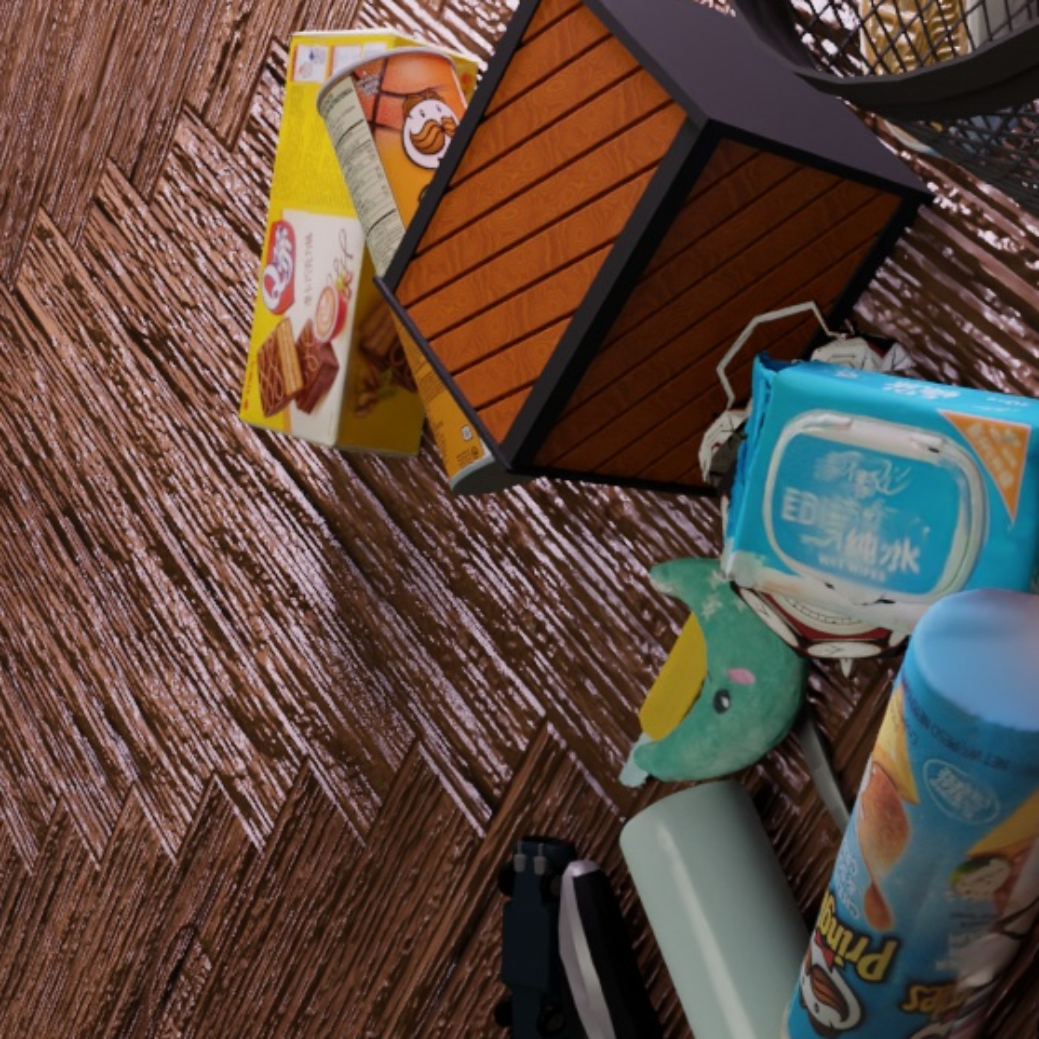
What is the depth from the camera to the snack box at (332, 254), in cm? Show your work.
Edge pixels: (389, 30), (324, 445)
Actual size across the view ~ 24.4 cm
Size in pixels = sqrt((389 - 324)**2 + (445 - 30)**2) = 420 px
Focal length ~ 1710 px
Depth = focal length * actual size / size in pixels = 1710 * 24.4 / 420 = 99.3 cm
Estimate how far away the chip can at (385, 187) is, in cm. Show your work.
Edge pixels: (410, 48), (458, 494)
Actual size across the view ~ 23.2 cm
Size in pixels = sqrt((458 - 410)**2 + (494 - 48)**2) = 449 px
Depth = focal length * actual size / size in pixels = 1710 * 23.2 / 449 = 88.4 cm
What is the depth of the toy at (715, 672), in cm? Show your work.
Edge pixels: (710, 557), (710, 780)
Actual size across the view ~ 10.1 cm
Size in pixels = 780 - 557 = 223 px
Depth = focal length * actual size / size in pixels = 1710 * 10.1 / 223 = 77.4 cm
